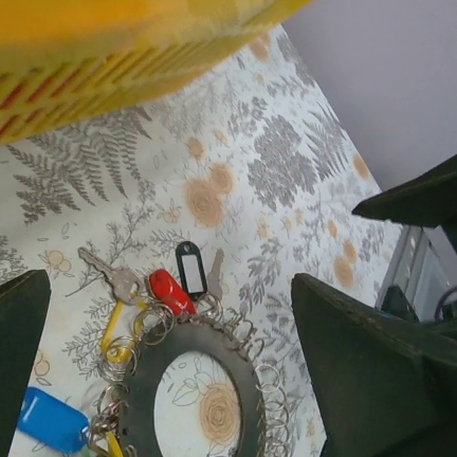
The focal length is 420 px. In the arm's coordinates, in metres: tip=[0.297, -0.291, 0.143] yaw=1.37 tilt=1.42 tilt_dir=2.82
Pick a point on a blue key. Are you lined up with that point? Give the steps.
Blue key: pixel (48, 419)
Spot straight below the gripper: (31, 344)
Gap right in the image ≈ 0.015 m
Gap up in the image ≈ -0.038 m
Image right, in the arm's axes = (cos(yaw), sin(yaw)) = (cos(1.37), sin(1.37)) = (0.199, 0.980)
Image up, in the arm's axes = (-sin(yaw), cos(yaw)) = (-0.980, 0.199)
Move = gap right × image right + gap up × image up = 0.015 × (0.199, 0.980) + (-0.038) × (-0.980, 0.199) = (0.040, 0.007) m
New position = tip + move = (0.297, -0.291) + (0.040, 0.007) = (0.337, -0.284) m
Length of the move = √(0.040² + 0.007²) = 0.041 m
Lined up (within 0.02 m)? 0.041 ≥ 0.02, so no
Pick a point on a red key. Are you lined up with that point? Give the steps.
Red key: pixel (165, 289)
Spot straight below the gripper: (31, 344)
Gap right in the image ≈ 0.086 m
Gap up in the image ≈ 0.052 m
Image right, in the arm's axes = (cos(yaw), sin(yaw)) = (cos(1.37), sin(1.37)) = (0.199, 0.980)
Image up, in the arm's axes = (-sin(yaw), cos(yaw)) = (-0.980, 0.199)
Move = gap right × image right + gap up × image up = 0.086 × (0.199, 0.980) + 0.052 × (-0.980, 0.199) = (-0.034, 0.095) m
New position = tip + move = (0.297, -0.291) + (-0.034, 0.095) = (0.263, -0.196) m
Length of the move = √((-0.034)² + 0.095²) = 0.101 m
Lined up (within 0.02 m)? 0.101 ≥ 0.02, so no
